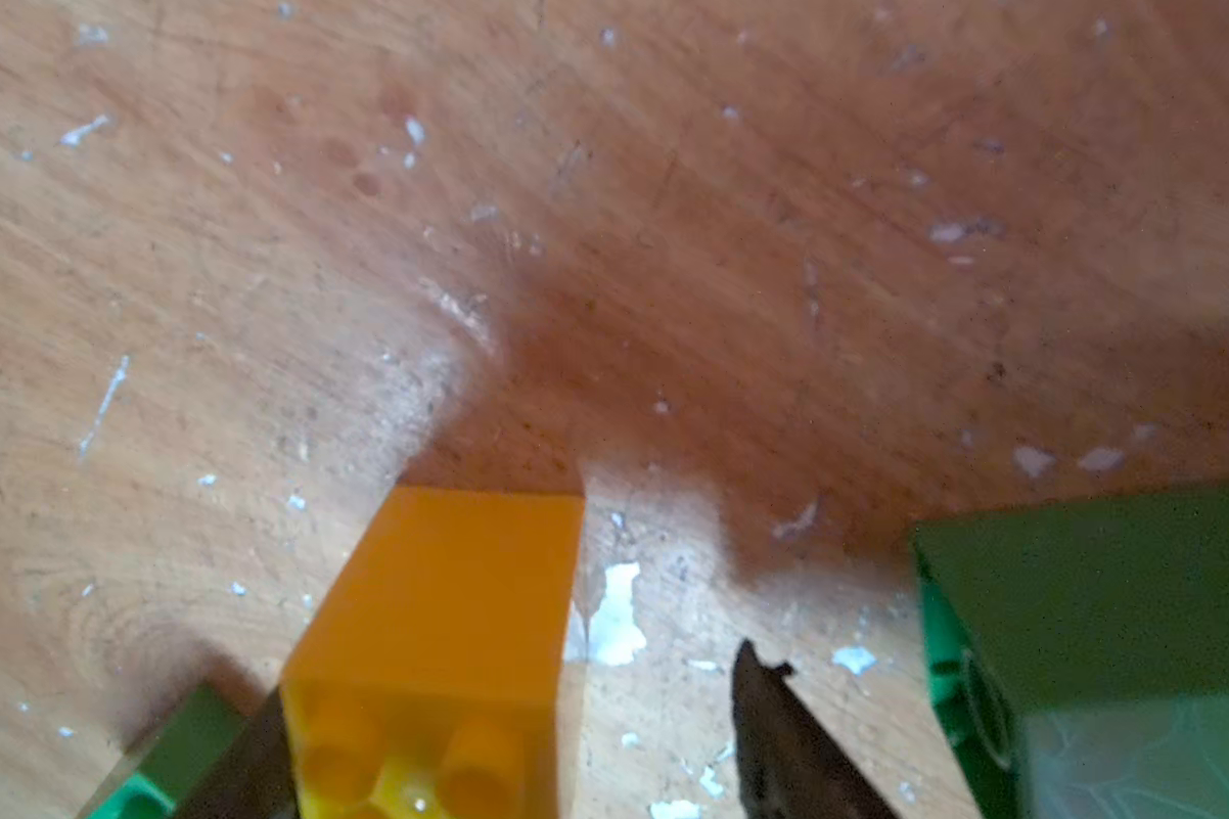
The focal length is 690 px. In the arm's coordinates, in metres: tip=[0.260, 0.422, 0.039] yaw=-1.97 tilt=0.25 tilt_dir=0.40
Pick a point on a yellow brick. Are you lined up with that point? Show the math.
Yellow brick: at (431, 738)
Where the gripper would land: (534, 712)
Gap right in the image ≈ -0.008 m
Gap up in the image ≈ 0.013 m, after correcting for the viewing angle (in raw pixels, the point is below the landing spot)
Image right, in the arm's axes = (cos(yaw), sin(yaw)) = (cos(-1.97), sin(-1.97)) = (-0.389, -0.921)
Image up, in the arm's axes = (-sin(yaw), cos(yaw)) = (0.921, -0.389)
Move = gap right × image right + gap up × image up = -0.008 × (-0.389, -0.921) + 0.013 × (0.921, -0.389) = (0.015, 0.002) m
Goal = tip + move = (0.260, 0.422) + (0.015, 0.002) = (0.275, 0.424) m
Distance to move = √(0.015² + 0.002²) = 0.015 m
Lined up (within 0.02 m)? 0.015 < 0.02, so yes
